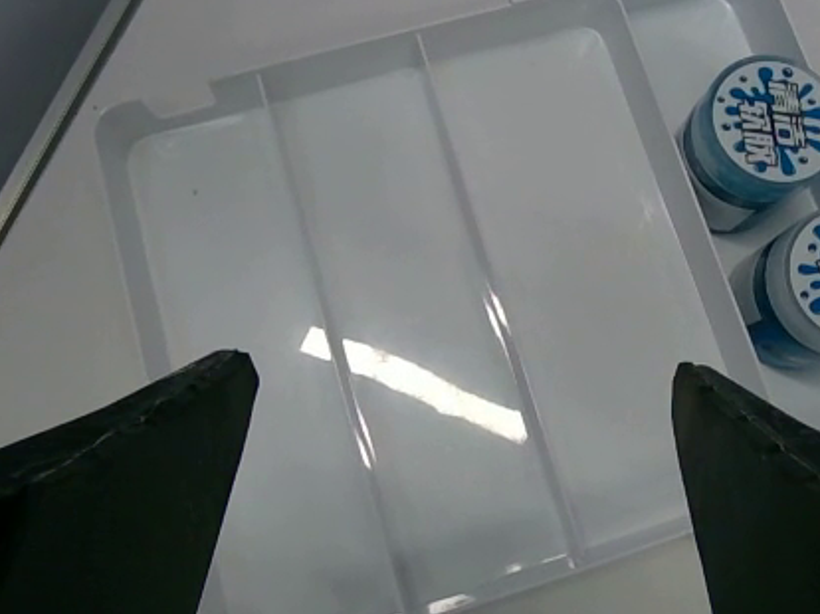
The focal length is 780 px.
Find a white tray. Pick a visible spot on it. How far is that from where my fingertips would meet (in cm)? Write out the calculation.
Where the fingertips would meet: pixel (457, 375), depth ≈ 14.9 cm
White tray: pixel (442, 226), depth ≈ 39.3 cm
Ahead = object depth - fingertip depth = 39.3 - 14.9 = 24.4 cm
Right of the fingertips ≈ -1.8 cm
Down from the fingertips ≈ -4.8 cm
Distance = √(ahead² + right² + down²) = √(24.4² + (-1.8)² + (-4.8)²) = 24.9 cm
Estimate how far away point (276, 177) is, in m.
0.394
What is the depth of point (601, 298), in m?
0.391
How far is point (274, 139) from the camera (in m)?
0.398
